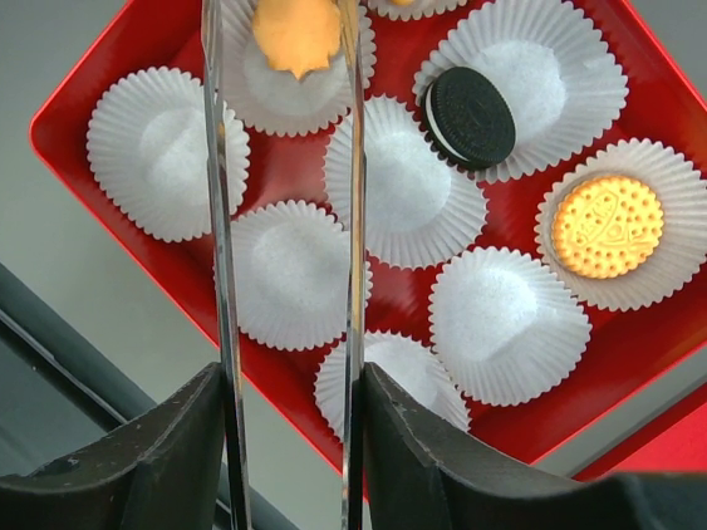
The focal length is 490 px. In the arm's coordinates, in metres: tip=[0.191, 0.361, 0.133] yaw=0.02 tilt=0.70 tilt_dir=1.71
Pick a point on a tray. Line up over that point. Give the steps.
Tray: at (636, 346)
Going straight down, the gripper lands at: (315, 312)
Offset right in the picture ≈ 0.145 m
Offset up in the picture ≈ -0.008 m
Picture right, in the arm's axes = (cos(yaw), sin(yaw)) = (cos(0.02), sin(0.02)) = (1.000, 0.020)
Picture up, in the arm's axes = (-sin(yaw), cos(yaw)) = (-0.020, 1.000)
Move = offset right * picture right + offset up * picture up = 0.145 * (1.000, 0.020) + (-0.008) * (-0.020, 1.000) = (0.145, -0.005) m
New position = tip + move = (0.191, 0.361) + (0.145, -0.005) = (0.336, 0.356) m
Distance to move = sqrt(0.145^2 + (-0.005)^2) = 0.145 m
Already lined up (within 0.02 m)? 0.145 >= 0.02, so no
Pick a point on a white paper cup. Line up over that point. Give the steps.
White paper cup: at (510, 332)
Going straight down, the gripper lands at: (315, 312)
Offset right in the picture ≈ 0.098 m
Offset up in the picture ≈ -0.009 m
Picture right, in the arm's axes = (cos(yaw), sin(yaw)) = (cos(0.02), sin(0.02)) = (1.000, 0.020)
Picture up, in the arm's axes = (-sin(yaw), cos(yaw)) = (-0.020, 1.000)
Move = offset right * picture right + offset up * picture up = 0.098 * (1.000, 0.020) + (-0.009) * (-0.020, 1.000) = (0.098, -0.007) m
New position = tip + move = (0.191, 0.361) + (0.098, -0.007) = (0.289, 0.354) m
Distance to move = sqrt(0.098^2 + (-0.007)^2) = 0.098 m
Already lined up (within 0.02 m)? 0.098 >= 0.02, so no
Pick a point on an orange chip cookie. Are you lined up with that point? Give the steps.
Orange chip cookie: at (298, 32)
Going straight down, the gripper lands at: (315, 312)
Offset right in the picture ≈ -0.008 m
Offset up in the picture ≈ 0.128 m
Picture right, in the arm's axes = (cos(yaw), sin(yaw)) = (cos(0.02), sin(0.02)) = (1.000, 0.020)
Picture up, in the arm's axes = (-sin(yaw), cos(yaw)) = (-0.020, 1.000)
Move = offset right * picture right + offset up * picture up = -0.008 * (1.000, 0.020) + 0.128 * (-0.020, 1.000) = (-0.011, 0.128) m
New position = tip + move = (0.191, 0.361) + (-0.011, 0.128) = (0.180, 0.489) m
Distance to move = sqrt((-0.011)^2 + 0.128^2) = 0.128 m
Lined up (within 0.02 m)? 0.128 >= 0.02, so no
